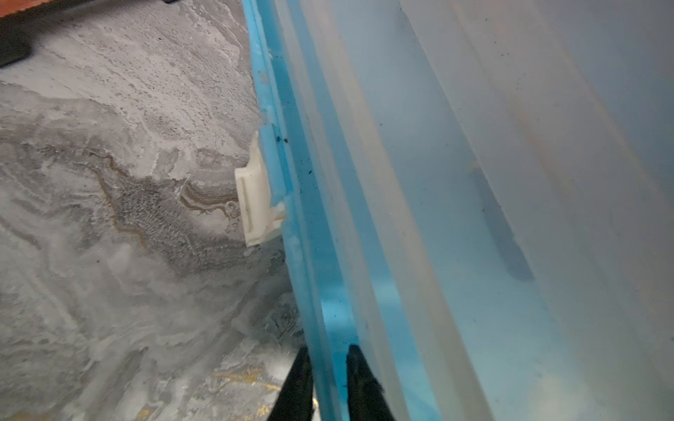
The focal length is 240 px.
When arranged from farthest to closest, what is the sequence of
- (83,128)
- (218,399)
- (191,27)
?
1. (191,27)
2. (83,128)
3. (218,399)

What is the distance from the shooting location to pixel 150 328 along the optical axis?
0.135 meters

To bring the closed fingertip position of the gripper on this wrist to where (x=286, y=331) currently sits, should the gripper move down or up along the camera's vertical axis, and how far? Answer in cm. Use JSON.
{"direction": "down", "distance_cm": 2.8}

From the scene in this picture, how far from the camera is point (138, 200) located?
15.1 cm

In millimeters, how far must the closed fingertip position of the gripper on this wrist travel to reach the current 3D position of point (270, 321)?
71

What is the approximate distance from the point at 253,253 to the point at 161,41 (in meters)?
0.171

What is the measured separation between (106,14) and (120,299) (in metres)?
0.195

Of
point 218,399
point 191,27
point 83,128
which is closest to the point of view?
point 218,399

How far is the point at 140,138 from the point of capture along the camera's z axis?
0.531 ft

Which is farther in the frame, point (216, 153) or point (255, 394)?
point (216, 153)

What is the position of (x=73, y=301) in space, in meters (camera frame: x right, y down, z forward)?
(-0.143, 0.053, 0.130)

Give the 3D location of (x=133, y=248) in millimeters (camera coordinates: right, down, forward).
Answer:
(-121, 28, 144)

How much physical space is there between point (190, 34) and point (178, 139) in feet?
0.291

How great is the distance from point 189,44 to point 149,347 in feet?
0.664

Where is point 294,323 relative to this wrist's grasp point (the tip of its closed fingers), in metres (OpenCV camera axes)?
(-0.025, 0.025, 0.058)

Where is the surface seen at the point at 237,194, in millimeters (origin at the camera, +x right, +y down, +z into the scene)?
(-67, -3, 167)

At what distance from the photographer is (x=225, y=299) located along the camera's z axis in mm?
147

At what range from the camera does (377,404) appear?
61mm

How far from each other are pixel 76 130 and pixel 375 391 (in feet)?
0.719

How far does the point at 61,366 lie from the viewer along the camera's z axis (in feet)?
0.401

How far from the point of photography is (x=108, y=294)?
13.5 cm

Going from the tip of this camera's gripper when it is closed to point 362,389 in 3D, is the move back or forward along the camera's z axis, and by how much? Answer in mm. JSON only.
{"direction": "back", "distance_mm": 30}

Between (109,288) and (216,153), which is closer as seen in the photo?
(109,288)

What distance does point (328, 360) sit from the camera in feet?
0.277

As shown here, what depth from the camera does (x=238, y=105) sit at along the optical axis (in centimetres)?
18.5

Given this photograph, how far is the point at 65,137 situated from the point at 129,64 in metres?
0.063

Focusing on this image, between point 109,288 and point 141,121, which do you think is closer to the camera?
point 109,288
